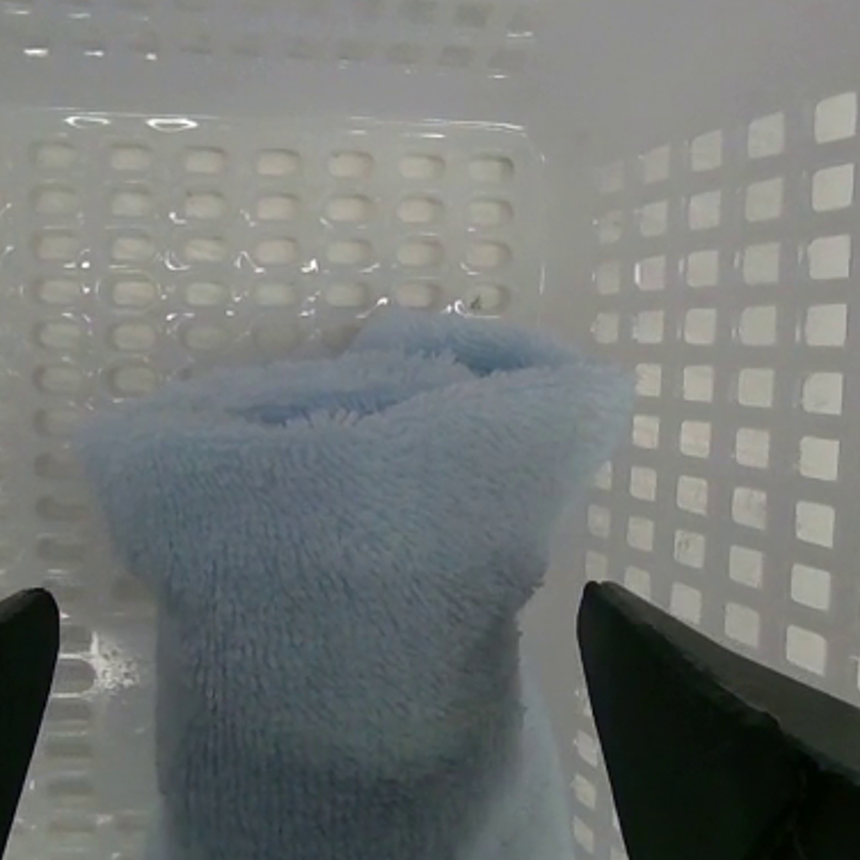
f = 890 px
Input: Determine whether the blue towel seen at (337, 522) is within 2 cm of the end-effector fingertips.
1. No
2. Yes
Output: 1
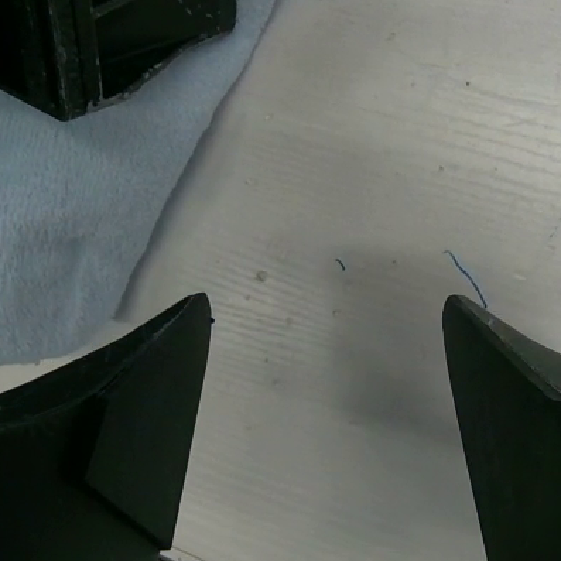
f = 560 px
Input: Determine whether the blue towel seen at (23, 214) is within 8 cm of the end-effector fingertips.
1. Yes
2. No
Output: 2
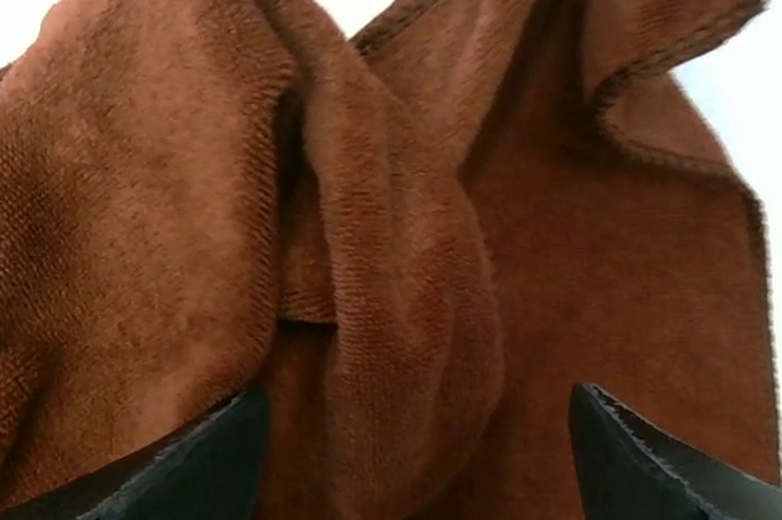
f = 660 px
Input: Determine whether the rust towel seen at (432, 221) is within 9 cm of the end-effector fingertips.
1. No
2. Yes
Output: 2
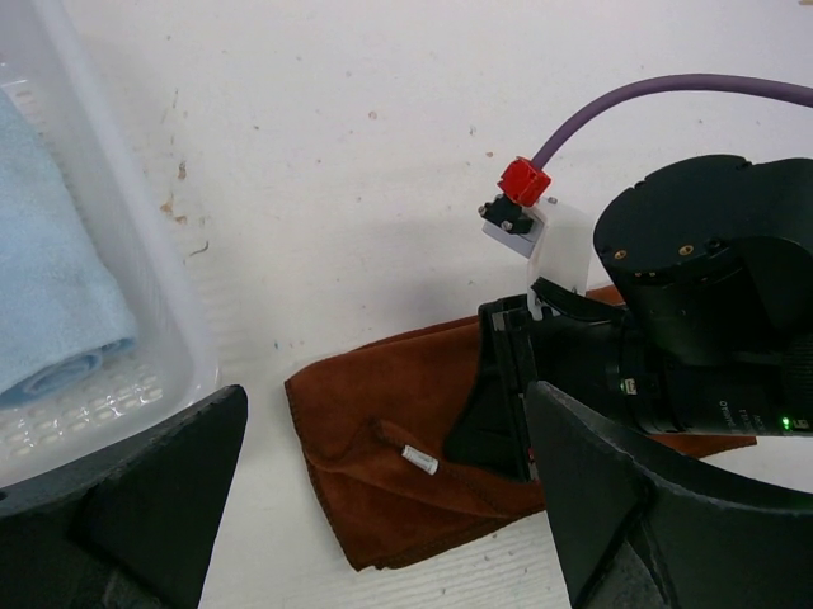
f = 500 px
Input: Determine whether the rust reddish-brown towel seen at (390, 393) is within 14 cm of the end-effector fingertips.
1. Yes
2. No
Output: 2
